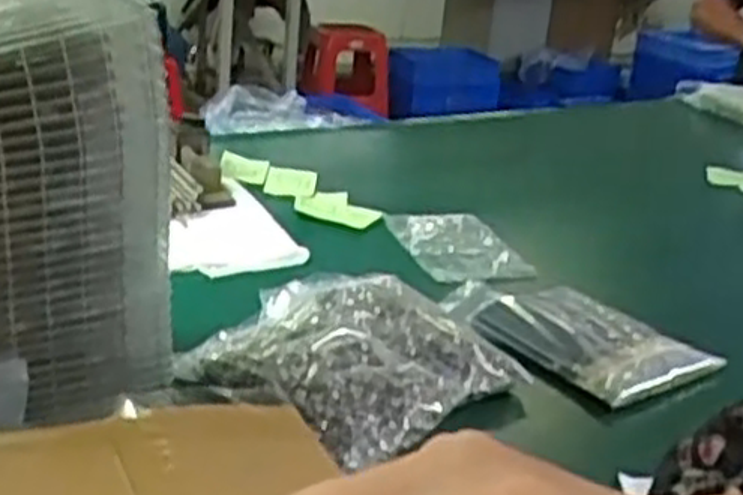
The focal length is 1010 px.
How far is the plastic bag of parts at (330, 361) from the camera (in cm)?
98.1
